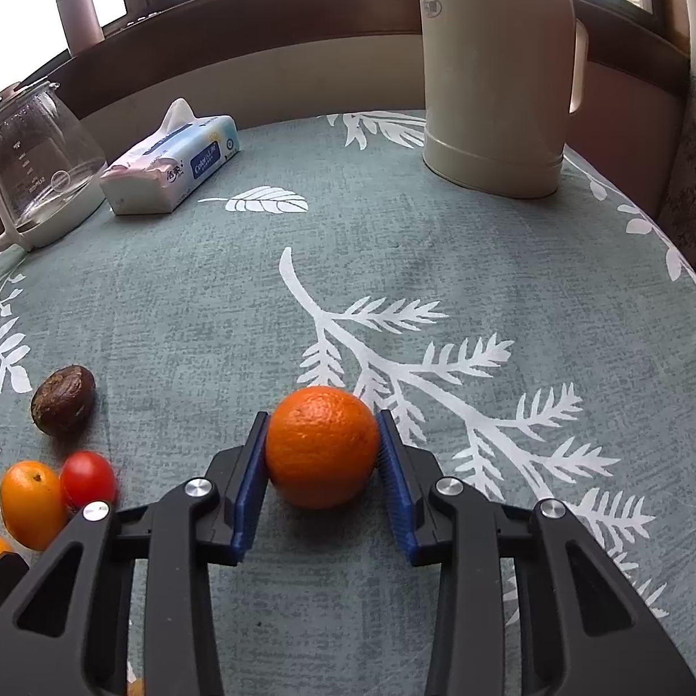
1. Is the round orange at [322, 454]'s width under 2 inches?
yes
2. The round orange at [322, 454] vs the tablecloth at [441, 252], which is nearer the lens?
the round orange
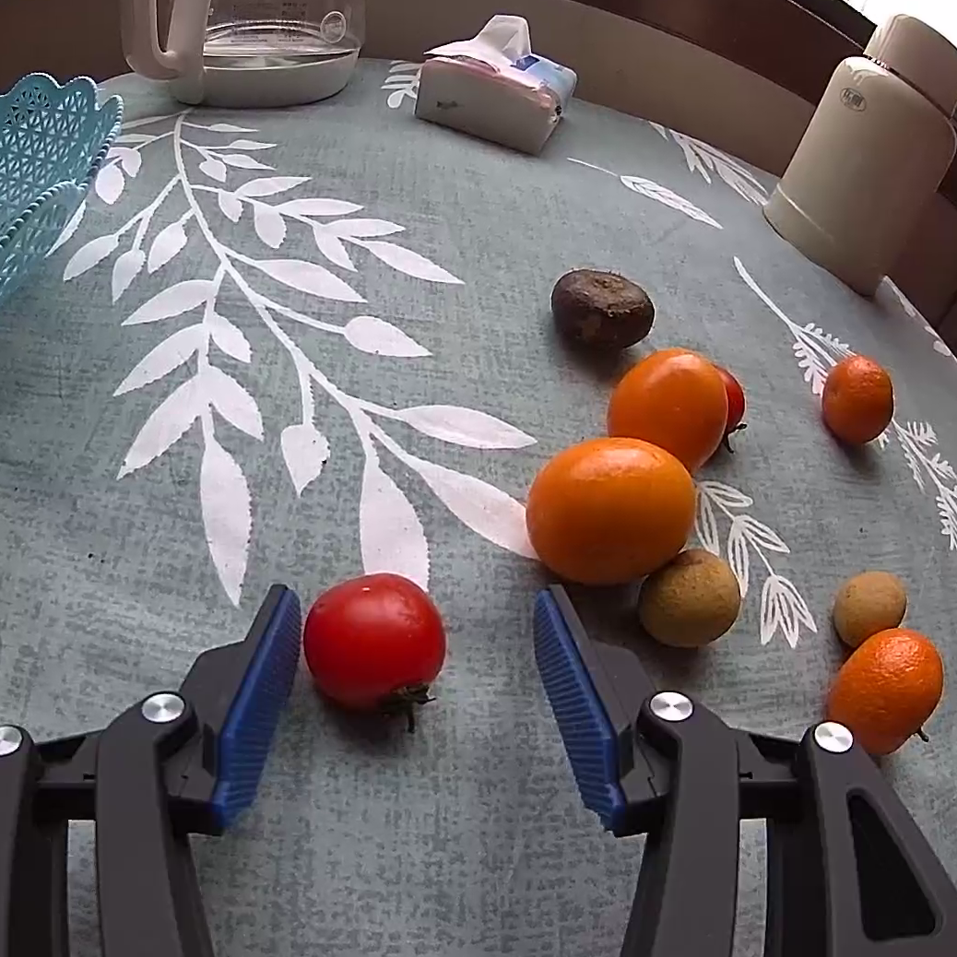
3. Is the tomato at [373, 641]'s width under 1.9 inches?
yes
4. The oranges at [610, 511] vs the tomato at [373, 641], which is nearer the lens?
the tomato
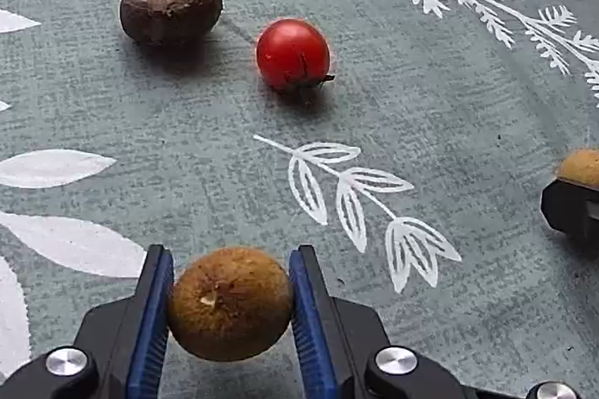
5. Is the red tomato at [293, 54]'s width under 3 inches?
yes
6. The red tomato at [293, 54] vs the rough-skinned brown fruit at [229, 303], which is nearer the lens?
the rough-skinned brown fruit
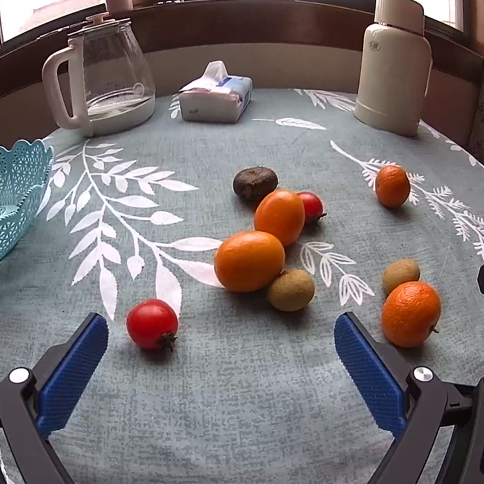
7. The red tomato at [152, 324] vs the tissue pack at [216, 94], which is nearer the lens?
the red tomato
